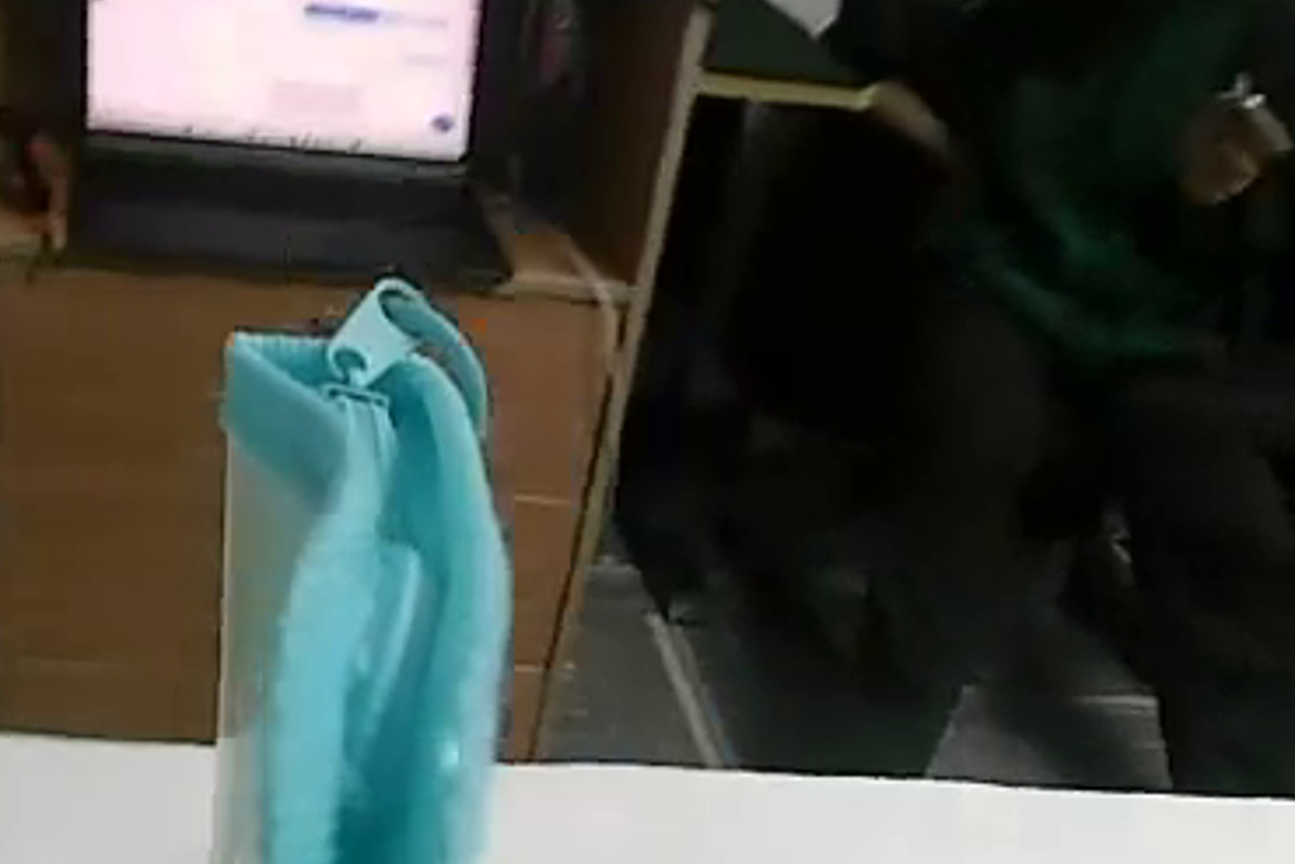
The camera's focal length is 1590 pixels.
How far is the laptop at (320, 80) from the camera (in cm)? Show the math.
True size ≈ 32.2 cm
Edges: (85, 63), (472, 92)
Size in pixels = √((472 - 85)² + (92 - 63)²) = 388 px
Distance from the camera = focal length · true size / size in pixels = 1590 · 32.2 / 388 = 132.0 cm
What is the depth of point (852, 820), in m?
0.496
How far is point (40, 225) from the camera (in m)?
1.163
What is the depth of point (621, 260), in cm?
132.6
